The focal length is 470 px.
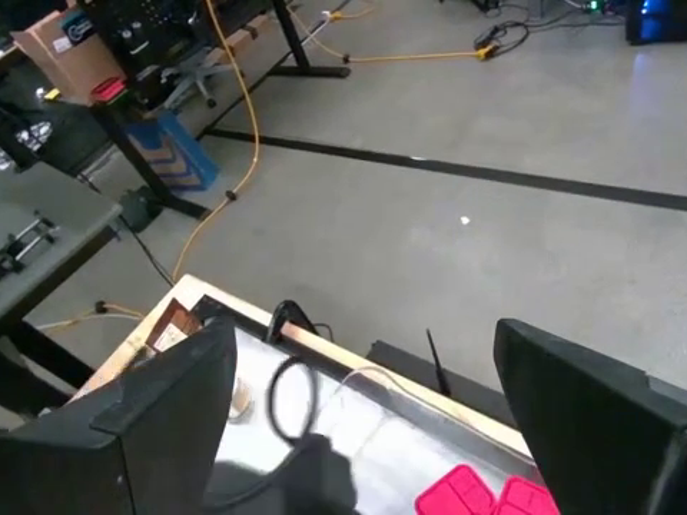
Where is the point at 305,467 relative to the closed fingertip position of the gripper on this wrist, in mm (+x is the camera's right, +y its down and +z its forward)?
(-35, 143, 247)

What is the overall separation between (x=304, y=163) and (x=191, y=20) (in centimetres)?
92.2

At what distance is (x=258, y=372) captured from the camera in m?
0.703

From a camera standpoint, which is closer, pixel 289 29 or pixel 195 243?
pixel 195 243

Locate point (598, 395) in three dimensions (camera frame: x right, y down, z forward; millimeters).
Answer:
(39, 21, 73)

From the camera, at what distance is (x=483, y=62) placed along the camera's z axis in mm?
2790

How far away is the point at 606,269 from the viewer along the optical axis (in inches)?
64.28

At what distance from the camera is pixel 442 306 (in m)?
1.735

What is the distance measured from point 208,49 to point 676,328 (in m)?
2.449

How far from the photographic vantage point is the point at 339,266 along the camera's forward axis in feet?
6.699

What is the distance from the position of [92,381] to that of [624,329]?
4.850ft

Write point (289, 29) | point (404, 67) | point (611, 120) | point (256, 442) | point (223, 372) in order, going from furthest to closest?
point (289, 29) → point (404, 67) → point (611, 120) → point (256, 442) → point (223, 372)

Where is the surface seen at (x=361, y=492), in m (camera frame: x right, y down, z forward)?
(0.020, 0.274, 0.540)

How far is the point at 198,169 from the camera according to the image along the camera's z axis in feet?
9.106

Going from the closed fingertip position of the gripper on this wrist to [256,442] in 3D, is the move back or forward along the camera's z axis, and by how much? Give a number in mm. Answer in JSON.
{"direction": "forward", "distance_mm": 516}

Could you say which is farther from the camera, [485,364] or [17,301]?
[485,364]

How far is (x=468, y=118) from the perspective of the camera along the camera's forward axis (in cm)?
247.1

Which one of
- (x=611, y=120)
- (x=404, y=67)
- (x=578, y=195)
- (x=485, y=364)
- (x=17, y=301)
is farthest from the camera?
(x=404, y=67)

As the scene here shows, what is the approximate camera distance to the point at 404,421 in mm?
581

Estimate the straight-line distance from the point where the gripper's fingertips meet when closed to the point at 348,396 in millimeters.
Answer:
545

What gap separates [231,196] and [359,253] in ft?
3.296

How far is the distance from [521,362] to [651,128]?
236.5 centimetres

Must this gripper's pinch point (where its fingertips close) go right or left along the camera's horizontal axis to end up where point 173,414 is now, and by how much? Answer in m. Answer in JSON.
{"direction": "left", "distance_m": 0.032}

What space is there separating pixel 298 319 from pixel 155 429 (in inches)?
26.93

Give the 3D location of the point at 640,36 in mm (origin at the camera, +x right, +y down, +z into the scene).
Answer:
(1493, -1115, 2397)

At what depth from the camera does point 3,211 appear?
1053mm

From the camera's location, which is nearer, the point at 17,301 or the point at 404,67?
the point at 17,301
